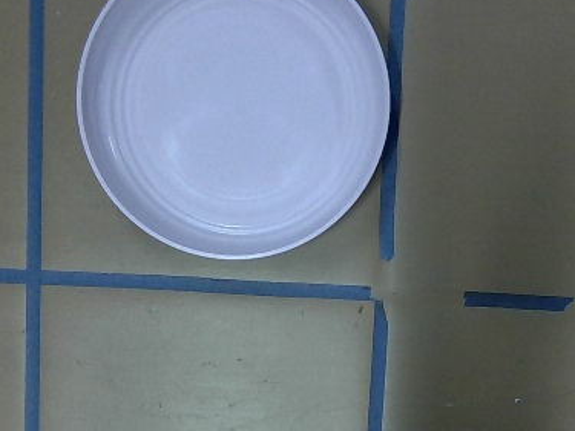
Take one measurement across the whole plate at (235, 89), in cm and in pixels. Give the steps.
Physical size ≈ 20.0 cm
Edge pixels: (77, 99), (388, 99)
Size in the image = 388 − 77 = 311 px
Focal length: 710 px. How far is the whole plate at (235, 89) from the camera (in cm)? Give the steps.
Depth = focal length × physical size ÷ size in the image = 710 × 20.0 ÷ 311 = 45.7 cm
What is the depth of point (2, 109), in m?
0.48
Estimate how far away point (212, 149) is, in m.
0.47
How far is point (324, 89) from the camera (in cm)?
46.7
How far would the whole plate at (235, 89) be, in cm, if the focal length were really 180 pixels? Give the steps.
Depth = focal length × physical size ÷ size in the image = 180 × 20.0 ÷ 311 = 11.6 cm
